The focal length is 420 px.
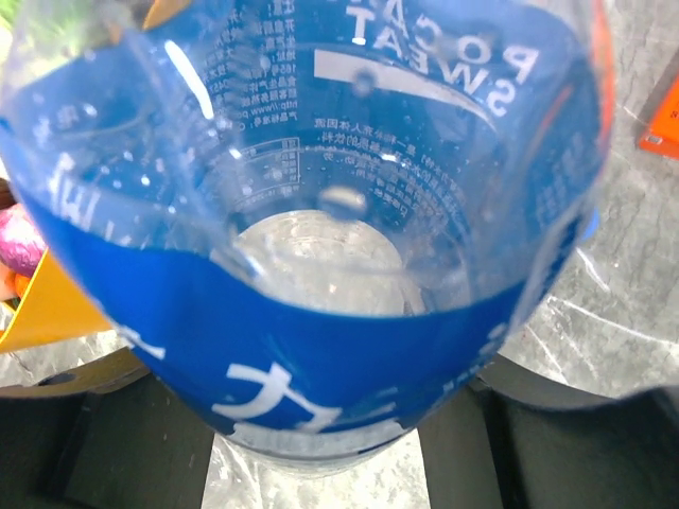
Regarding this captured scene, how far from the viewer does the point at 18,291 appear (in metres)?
0.314

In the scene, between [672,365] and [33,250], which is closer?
[672,365]

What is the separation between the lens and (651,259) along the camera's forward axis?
23.6cm

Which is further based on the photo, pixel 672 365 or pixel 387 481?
pixel 387 481

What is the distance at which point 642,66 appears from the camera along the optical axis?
24.5 cm

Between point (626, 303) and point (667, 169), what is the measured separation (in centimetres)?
8.1

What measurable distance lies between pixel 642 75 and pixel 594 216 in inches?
3.47

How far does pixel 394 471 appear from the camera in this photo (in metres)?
0.277

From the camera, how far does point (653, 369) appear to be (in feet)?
0.760

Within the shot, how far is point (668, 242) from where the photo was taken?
234 millimetres

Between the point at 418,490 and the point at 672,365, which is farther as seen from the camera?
the point at 418,490

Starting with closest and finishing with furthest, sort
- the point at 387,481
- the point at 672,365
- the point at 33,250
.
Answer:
the point at 672,365 < the point at 33,250 < the point at 387,481

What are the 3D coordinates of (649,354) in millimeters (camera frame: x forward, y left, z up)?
(233, -177, -55)

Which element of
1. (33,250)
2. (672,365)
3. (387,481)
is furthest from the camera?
(387,481)

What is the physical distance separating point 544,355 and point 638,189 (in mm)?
112

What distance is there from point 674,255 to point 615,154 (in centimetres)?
6.6

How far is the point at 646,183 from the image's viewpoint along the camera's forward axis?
0.786 ft

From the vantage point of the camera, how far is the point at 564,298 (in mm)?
250

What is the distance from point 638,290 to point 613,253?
0.024m

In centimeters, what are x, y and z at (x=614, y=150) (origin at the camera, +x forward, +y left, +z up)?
(24.7, -16.6, 6.4)

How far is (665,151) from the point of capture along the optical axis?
0.758 ft

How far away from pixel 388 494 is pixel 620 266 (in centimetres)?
20.5

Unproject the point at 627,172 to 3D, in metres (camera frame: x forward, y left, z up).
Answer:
(0.243, -0.172, 0.050)
